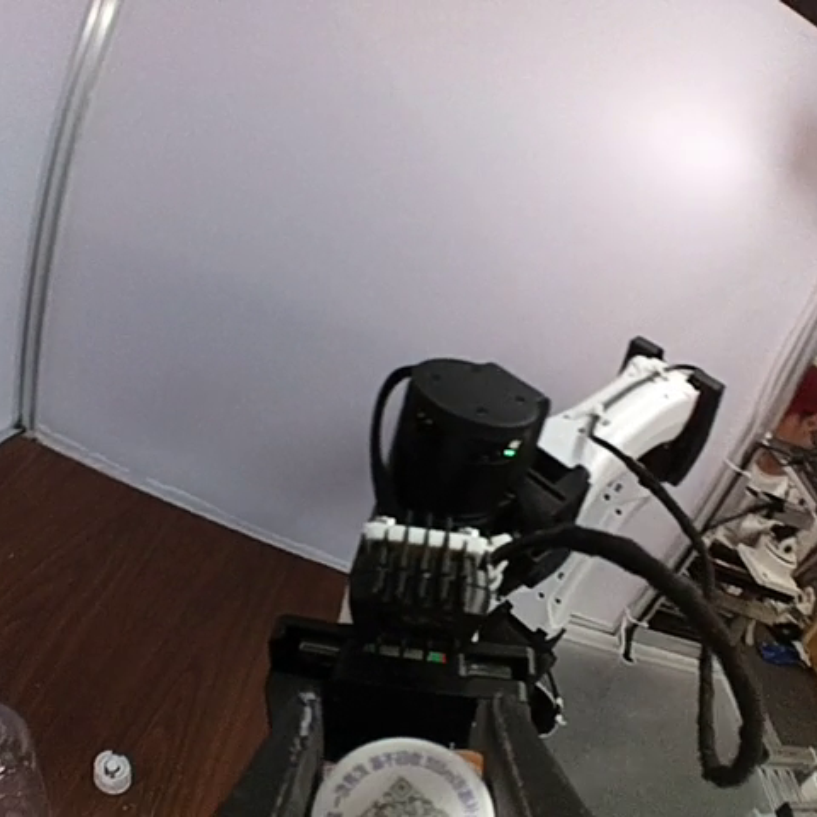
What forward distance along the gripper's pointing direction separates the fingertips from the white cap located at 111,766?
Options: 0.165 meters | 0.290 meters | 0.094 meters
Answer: 0.165 meters
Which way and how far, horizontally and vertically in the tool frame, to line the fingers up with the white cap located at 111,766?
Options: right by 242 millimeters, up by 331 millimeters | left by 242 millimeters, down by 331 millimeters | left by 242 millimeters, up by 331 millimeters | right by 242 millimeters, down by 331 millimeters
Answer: left by 242 millimeters, down by 331 millimeters
